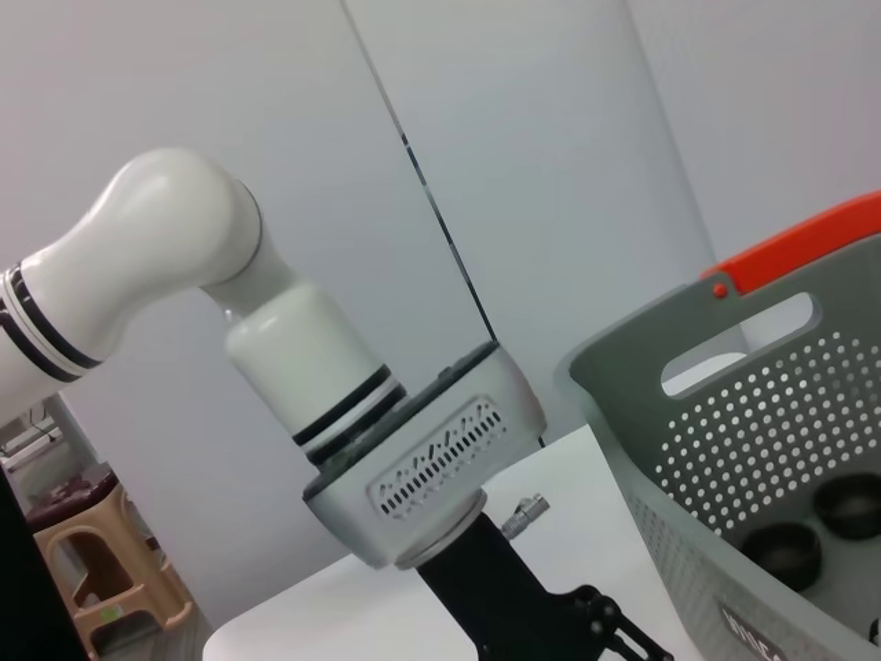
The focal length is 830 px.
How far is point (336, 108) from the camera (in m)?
0.75
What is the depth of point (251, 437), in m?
0.81
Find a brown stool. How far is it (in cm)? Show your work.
Location: (84, 515)
Endpoints: (71, 481), (133, 612)
Span in pixels = sqrt((133 - 71)^2 + (612 - 481)^2) = 145 px
Actual span ≈ 40.2 cm
Distance = focal length * actual span / span in pixels = 830 * 40.2 / 145 = 230.1 cm
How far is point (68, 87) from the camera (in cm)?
70.4
